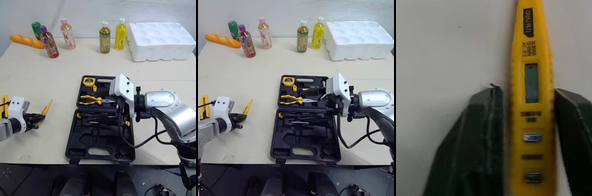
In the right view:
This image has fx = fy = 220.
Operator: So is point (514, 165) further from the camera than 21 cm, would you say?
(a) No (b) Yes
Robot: a
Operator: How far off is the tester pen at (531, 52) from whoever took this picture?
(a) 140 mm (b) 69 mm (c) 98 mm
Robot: c
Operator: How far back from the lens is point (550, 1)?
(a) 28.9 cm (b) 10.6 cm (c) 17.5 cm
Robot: b
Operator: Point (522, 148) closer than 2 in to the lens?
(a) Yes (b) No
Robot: b
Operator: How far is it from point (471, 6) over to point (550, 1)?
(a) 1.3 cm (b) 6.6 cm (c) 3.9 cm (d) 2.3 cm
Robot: c
